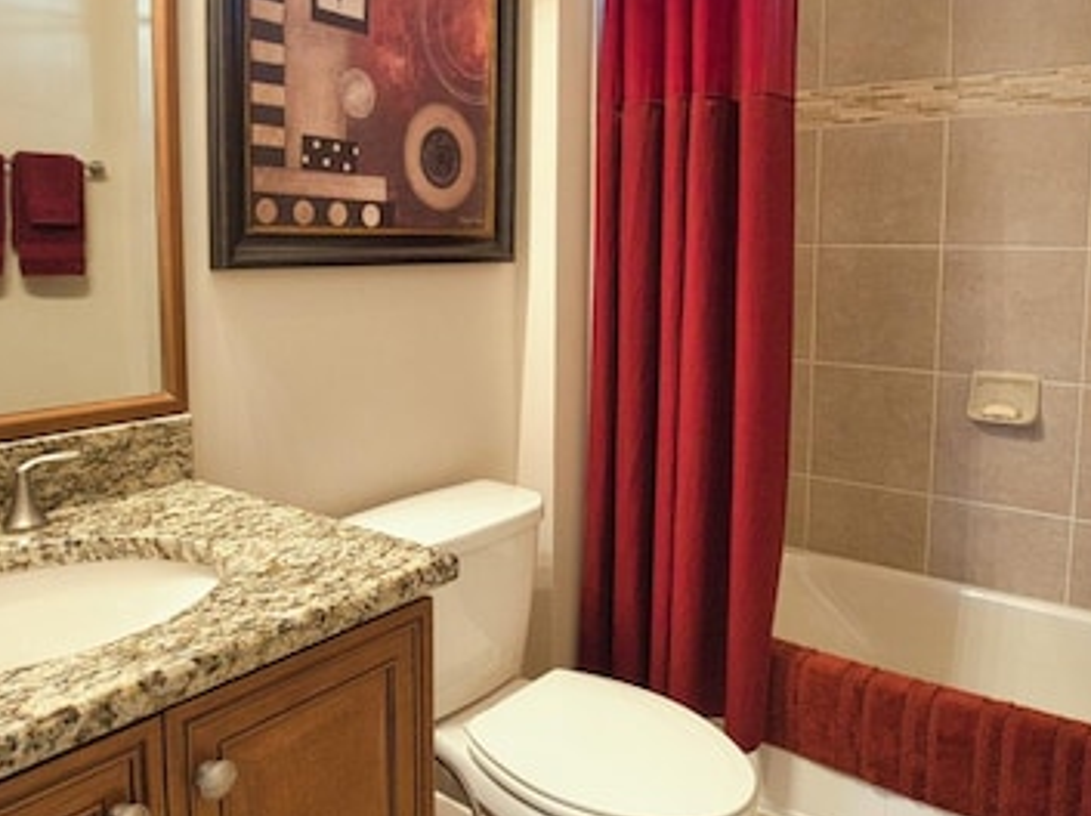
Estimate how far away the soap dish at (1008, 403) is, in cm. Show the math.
Opposite edges: (967, 400), (1041, 400)
True size ≈ 18.7 cm
Size in pixels = 1041 - 967 = 74 px
Focal length ≈ 860 px
Depth = focal length * true size / size in pixels = 860 * 18.7 / 74 = 217.3 cm
